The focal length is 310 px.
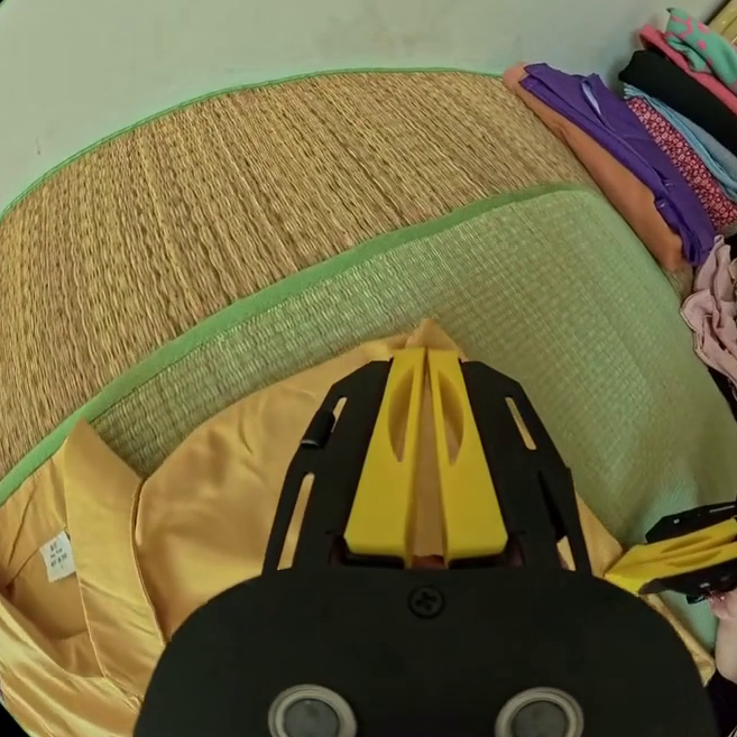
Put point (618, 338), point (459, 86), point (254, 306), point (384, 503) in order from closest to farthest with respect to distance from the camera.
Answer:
point (384, 503) < point (254, 306) < point (618, 338) < point (459, 86)

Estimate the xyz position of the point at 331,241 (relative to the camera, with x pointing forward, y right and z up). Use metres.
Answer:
(0.258, -0.034, 0.107)

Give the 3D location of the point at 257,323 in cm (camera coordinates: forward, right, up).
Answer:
(22.7, -8.3, 3.2)

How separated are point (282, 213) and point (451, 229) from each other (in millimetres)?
160

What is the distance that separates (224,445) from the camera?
185 millimetres

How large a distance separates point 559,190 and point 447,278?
10.56 inches

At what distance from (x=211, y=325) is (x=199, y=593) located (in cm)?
18.3

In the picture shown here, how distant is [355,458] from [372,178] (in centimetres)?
29.5

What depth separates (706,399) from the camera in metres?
0.283

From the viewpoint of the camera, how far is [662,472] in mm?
240

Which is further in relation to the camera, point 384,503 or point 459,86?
point 459,86

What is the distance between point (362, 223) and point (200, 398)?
196 mm

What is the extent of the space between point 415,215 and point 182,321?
0.226 metres

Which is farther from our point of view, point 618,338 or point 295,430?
point 618,338

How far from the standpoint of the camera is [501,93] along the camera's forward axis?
40.5 cm

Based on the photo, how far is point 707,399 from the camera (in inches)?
11.15

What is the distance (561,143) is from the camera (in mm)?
392

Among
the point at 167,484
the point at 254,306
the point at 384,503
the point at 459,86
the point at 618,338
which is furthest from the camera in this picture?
the point at 459,86

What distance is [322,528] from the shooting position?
0.220 feet

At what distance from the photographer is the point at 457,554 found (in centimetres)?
6.0

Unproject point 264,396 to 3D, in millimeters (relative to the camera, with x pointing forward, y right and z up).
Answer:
(199, -67, -18)

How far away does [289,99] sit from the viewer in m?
0.303

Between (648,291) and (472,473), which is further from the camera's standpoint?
(648,291)
